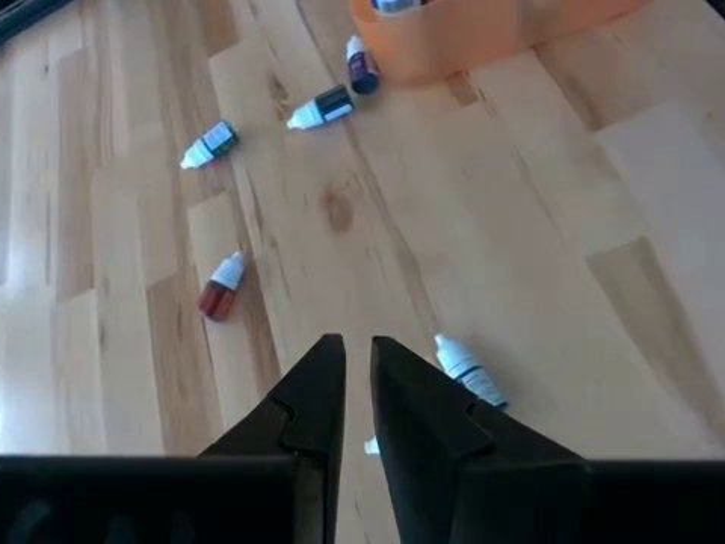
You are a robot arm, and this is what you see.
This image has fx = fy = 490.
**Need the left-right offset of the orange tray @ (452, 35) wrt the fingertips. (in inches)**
right by 2.8 inches

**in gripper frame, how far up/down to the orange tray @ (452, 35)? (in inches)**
up by 3.6 inches

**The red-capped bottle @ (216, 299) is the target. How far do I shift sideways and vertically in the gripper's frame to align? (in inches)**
left by 3.0 inches, then down by 2.5 inches

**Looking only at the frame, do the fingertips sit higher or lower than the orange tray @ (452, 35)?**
lower

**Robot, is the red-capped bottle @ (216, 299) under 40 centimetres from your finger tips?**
yes

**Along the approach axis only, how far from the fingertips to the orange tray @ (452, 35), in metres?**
approx. 0.232 metres

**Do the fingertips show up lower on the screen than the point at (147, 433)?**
no

